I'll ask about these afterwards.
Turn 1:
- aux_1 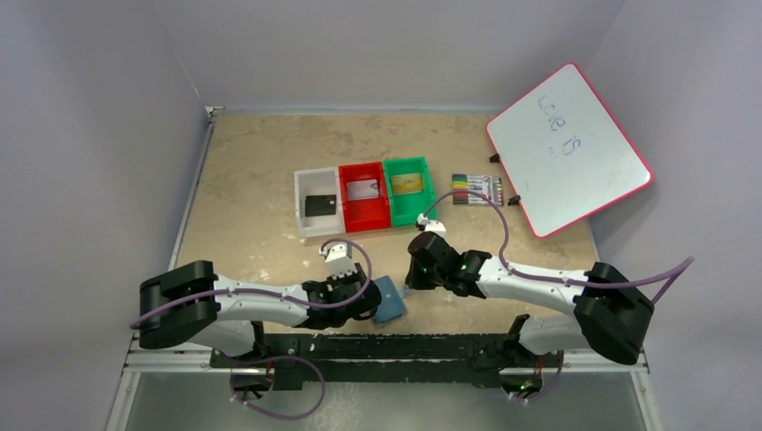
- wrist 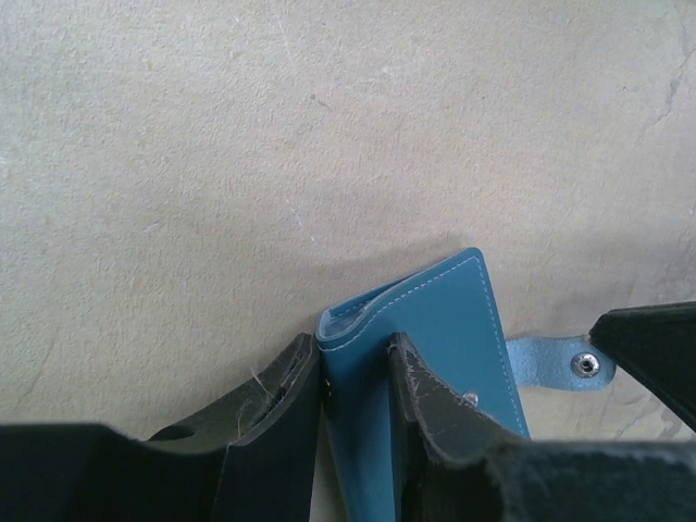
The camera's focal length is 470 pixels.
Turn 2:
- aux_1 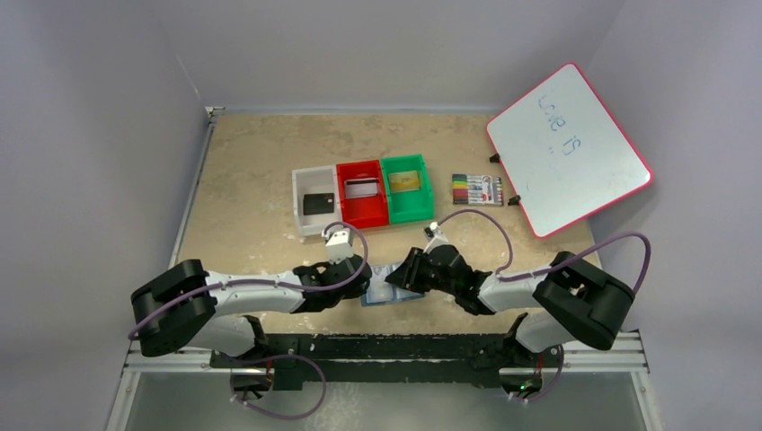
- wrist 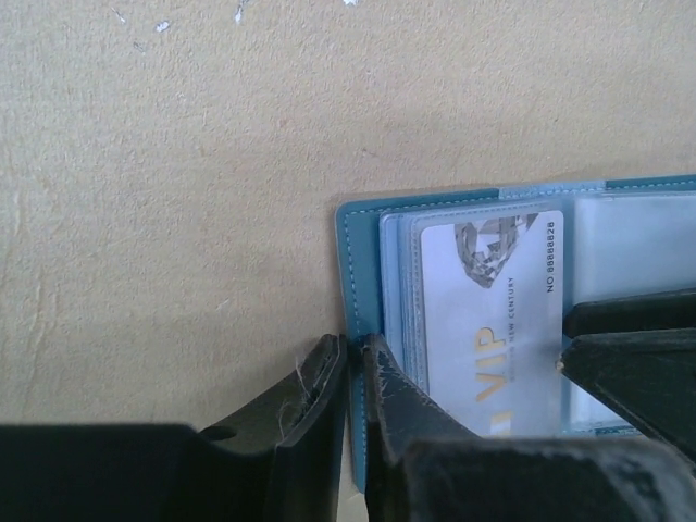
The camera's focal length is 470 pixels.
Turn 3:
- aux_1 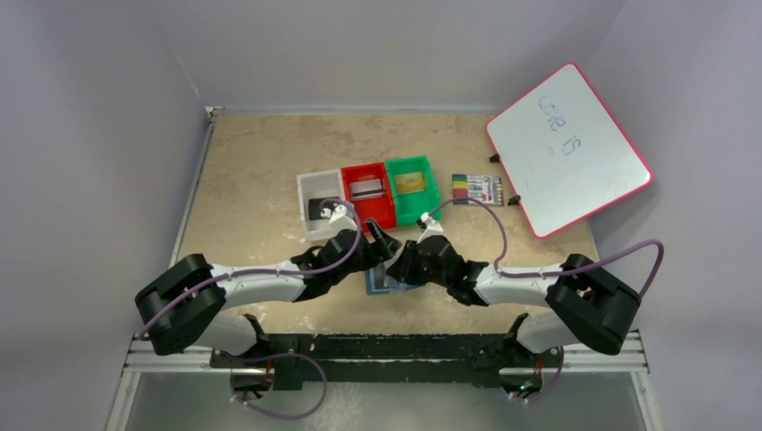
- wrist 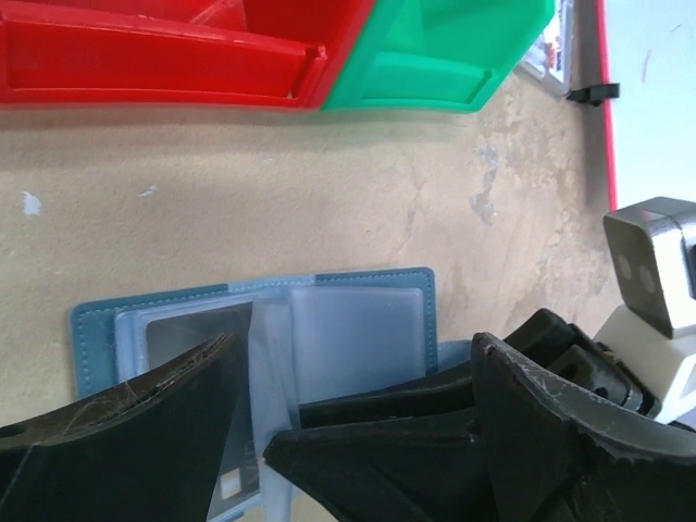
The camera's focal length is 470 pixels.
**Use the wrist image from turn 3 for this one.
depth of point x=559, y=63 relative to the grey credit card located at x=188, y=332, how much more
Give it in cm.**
19.2

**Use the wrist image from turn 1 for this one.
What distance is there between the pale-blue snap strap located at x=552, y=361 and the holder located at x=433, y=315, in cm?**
6.7

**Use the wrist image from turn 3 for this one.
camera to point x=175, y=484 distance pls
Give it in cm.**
10.2

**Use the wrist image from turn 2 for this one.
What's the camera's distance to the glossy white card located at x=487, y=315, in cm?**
15.4

